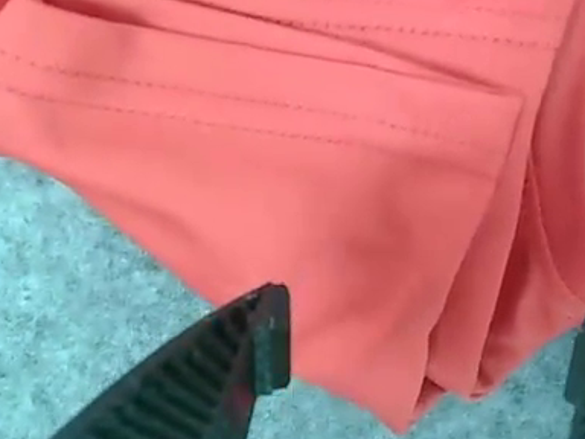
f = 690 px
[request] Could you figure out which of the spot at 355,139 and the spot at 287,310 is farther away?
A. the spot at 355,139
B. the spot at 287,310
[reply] A. the spot at 355,139
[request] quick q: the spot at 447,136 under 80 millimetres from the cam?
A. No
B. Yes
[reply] A. No
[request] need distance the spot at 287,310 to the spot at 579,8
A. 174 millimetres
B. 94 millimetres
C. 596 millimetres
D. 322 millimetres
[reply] B. 94 millimetres
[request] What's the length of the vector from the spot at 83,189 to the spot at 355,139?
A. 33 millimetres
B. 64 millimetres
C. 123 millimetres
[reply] B. 64 millimetres
